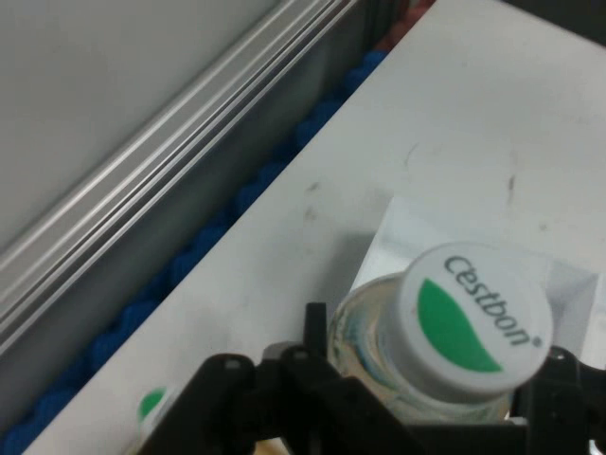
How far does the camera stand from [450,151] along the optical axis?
2.245 feet

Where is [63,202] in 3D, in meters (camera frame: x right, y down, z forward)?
(-0.255, -0.026, 0.614)

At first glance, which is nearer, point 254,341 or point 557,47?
point 254,341

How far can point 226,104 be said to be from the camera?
67.2cm

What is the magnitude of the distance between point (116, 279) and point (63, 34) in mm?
314

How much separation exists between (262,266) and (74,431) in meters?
0.227

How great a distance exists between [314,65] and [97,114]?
367mm

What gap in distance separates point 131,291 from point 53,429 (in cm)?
26.7

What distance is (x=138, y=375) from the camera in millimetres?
531

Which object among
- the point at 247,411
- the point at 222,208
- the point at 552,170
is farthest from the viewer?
the point at 222,208

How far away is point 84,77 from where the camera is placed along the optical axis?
0.550 metres

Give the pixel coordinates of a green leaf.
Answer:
[450,328]

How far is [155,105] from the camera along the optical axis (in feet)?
2.167

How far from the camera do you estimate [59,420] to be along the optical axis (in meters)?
0.510

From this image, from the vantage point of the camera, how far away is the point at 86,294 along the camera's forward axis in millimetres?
678

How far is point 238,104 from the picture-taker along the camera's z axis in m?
0.682

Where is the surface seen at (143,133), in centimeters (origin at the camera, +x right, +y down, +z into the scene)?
(-18.3, -10.7, 65.8)

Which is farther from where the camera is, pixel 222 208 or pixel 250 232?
pixel 222 208
